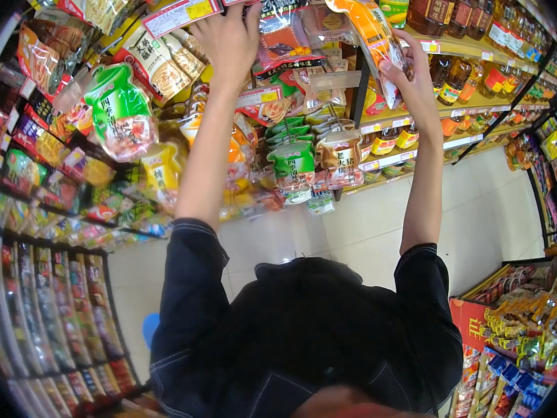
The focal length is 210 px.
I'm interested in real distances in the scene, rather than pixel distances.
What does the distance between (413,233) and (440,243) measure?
1919mm

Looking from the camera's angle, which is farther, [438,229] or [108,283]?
[108,283]

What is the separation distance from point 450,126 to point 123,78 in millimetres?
1402

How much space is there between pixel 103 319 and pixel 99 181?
5.082 feet

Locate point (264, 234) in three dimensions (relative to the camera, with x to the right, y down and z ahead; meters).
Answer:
(-0.104, 0.196, 1.616)

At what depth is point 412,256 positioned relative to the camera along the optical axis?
1.106 feet

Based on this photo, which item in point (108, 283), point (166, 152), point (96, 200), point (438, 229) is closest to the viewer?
point (438, 229)

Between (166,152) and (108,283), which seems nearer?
(166,152)

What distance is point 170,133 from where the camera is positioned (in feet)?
1.53

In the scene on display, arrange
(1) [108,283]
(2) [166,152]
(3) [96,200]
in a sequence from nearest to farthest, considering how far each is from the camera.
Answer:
1. (2) [166,152]
2. (3) [96,200]
3. (1) [108,283]

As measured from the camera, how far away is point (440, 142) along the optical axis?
244mm

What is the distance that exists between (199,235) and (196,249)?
0.96 inches

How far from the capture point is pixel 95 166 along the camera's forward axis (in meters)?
0.64

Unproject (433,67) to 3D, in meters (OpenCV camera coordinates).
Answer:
(0.553, -0.500, 0.481)

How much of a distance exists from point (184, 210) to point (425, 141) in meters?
0.38

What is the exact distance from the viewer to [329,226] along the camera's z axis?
1.49m

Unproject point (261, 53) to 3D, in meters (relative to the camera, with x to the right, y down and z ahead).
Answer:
(-0.031, -0.273, 0.305)

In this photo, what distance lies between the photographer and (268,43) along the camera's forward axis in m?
0.28

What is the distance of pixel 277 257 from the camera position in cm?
155.4

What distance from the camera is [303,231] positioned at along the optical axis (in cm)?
154.7

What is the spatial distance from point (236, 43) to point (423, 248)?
1.515ft

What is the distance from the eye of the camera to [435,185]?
284 mm
